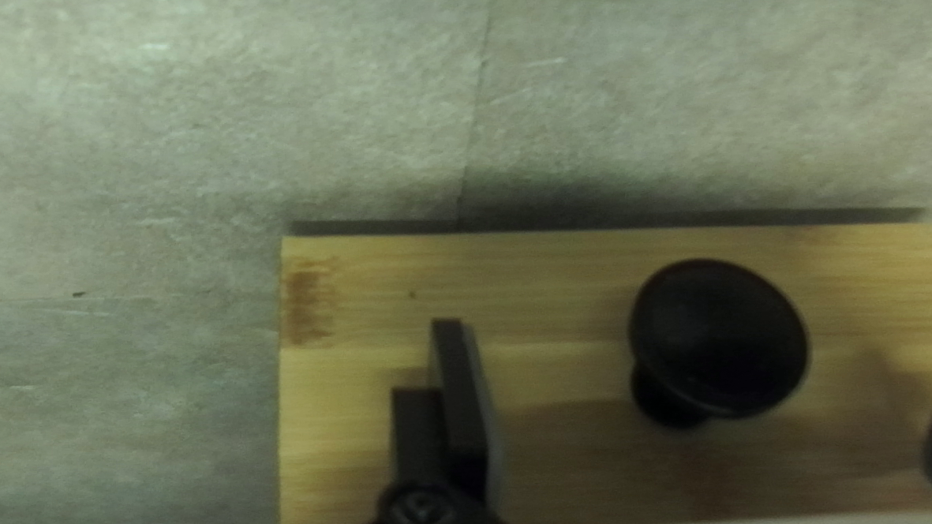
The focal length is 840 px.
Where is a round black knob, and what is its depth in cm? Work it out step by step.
Pixel: (714, 328)
Edges: (631, 346), (807, 338)
Size in the image = sqrt((807 - 631)^2 + (346 - 338)^2) = 176 px
Actual size ≈ 3.3 cm
Depth = focal length * actual size / size in the image = 840 * 3.3 / 176 = 15.8 cm
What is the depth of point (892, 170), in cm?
18.4
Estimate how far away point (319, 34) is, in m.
0.143
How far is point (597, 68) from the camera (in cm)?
15.3
